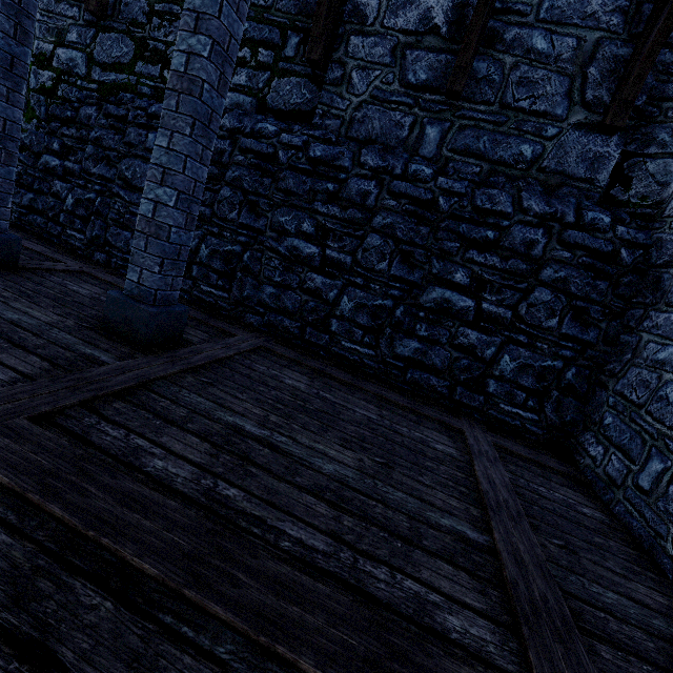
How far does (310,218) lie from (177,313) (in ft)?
7.73

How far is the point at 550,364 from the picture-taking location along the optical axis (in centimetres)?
413

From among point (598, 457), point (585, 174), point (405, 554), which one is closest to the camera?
point (405, 554)

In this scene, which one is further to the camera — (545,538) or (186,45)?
(186,45)

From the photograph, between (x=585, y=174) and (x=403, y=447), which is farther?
(x=585, y=174)

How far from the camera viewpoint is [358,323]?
466cm

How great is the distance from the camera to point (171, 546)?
1.37 m

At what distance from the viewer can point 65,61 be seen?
611cm

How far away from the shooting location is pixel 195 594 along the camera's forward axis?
122 cm

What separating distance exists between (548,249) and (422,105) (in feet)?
8.47

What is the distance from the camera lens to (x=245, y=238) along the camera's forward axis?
4.98 metres

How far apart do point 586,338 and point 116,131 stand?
25.7 ft

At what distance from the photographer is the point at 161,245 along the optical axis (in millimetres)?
3061

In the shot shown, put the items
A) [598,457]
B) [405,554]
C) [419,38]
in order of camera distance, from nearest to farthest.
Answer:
[405,554], [598,457], [419,38]

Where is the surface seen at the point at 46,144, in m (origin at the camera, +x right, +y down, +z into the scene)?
(-5.44, -3.61, 6.32)

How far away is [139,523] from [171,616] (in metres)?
0.41

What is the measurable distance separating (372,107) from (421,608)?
18.1 feet

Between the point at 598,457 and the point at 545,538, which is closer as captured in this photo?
the point at 545,538

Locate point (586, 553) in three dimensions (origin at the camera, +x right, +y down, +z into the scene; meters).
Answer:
(1.75, 1.52, 2.35)

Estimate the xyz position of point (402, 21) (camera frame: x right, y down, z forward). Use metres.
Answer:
(0.89, -4.26, 4.55)

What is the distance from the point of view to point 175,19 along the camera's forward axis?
549 centimetres

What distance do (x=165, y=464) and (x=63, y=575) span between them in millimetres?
679

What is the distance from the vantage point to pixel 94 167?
19.4 feet
